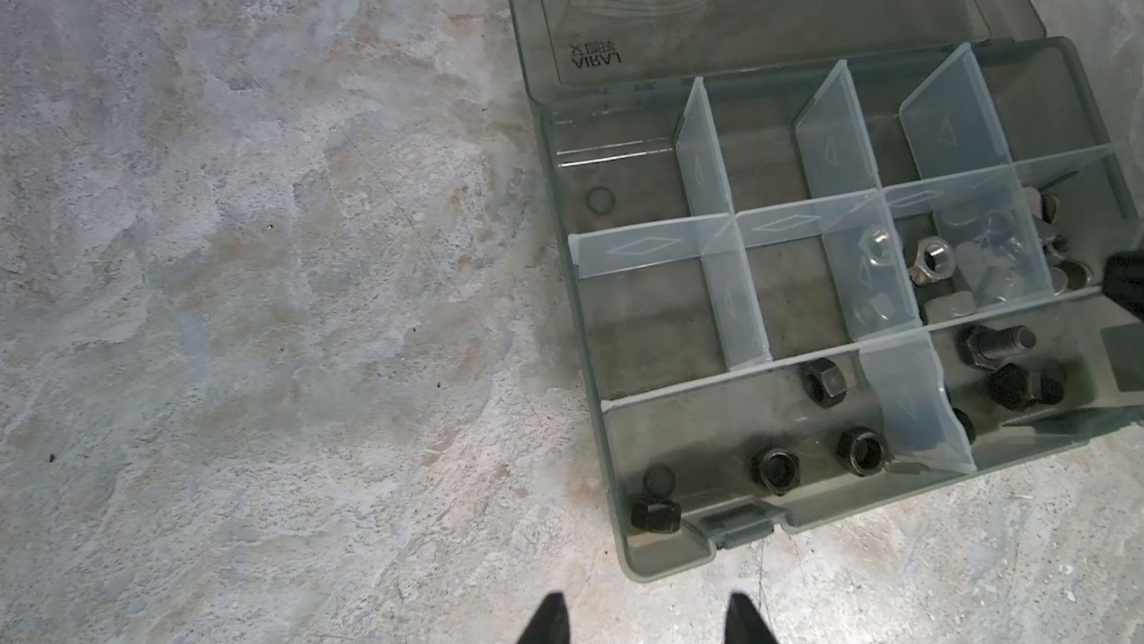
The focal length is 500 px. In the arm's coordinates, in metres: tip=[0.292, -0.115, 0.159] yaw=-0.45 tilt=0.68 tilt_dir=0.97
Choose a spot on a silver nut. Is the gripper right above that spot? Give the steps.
Silver nut: pixel (930, 267)
Going straight down, the gripper lands at: (602, 513)
Gap right in the image: about 0.186 m
Gap up in the image: about 0.122 m
Image right, in the arm's axes = (cos(yaw), sin(yaw)) = (cos(-0.45), sin(-0.45)) = (0.900, -0.435)
Image up, in the arm's axes = (-sin(yaw), cos(yaw)) = (0.435, 0.900)
Move = gap right * image right + gap up * image up = 0.186 * (0.900, -0.435) + 0.122 * (0.435, 0.900) = (0.220, 0.029) m
Goal = tip + move = (0.292, -0.115) + (0.220, 0.029) = (0.512, -0.086) m
Length of the move = sqrt(0.220^2 + 0.029^2) = 0.222 m
Lined up (within 0.02 m)? 0.222 >= 0.02, so no
